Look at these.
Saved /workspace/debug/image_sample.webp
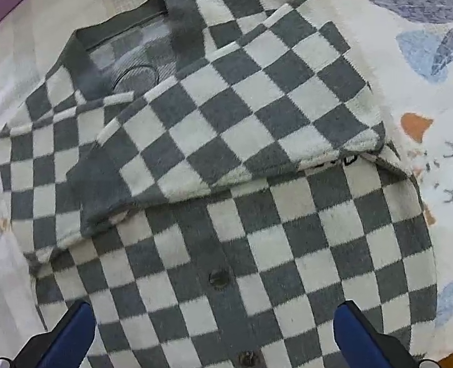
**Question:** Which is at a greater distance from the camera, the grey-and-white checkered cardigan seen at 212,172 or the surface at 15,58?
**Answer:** Probably the surface at 15,58.

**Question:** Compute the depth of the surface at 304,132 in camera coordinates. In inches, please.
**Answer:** I'd say 13.7 in.

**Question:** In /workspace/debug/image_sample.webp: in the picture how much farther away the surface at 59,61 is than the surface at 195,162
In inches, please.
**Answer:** Estimated 2.2 in.

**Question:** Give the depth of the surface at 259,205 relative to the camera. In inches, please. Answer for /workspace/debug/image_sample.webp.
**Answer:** Maybe 14.4 in.

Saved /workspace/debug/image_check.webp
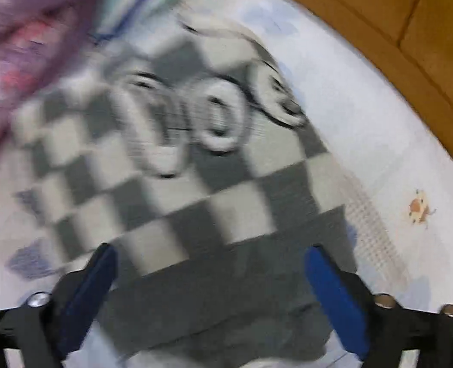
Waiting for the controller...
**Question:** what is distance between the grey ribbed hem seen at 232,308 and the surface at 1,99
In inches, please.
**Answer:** 22.1 in

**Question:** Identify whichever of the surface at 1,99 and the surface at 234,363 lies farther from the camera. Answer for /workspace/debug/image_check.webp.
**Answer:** Farther: the surface at 1,99

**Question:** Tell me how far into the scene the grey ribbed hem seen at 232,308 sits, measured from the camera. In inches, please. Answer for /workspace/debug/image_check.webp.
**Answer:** That's 10.0 in.

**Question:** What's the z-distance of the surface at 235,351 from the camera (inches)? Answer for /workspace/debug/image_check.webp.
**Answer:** Close to 11.2 in.

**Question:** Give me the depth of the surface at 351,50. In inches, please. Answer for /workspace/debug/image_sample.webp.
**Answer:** Its depth is about 14.6 in.

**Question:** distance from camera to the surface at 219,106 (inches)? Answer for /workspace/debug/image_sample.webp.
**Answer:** Its depth is about 14.4 in.

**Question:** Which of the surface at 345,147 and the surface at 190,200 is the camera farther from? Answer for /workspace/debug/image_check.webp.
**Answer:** The surface at 345,147, by depth.

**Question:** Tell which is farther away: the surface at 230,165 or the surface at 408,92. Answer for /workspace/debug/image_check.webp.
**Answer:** The surface at 408,92 is deeper.

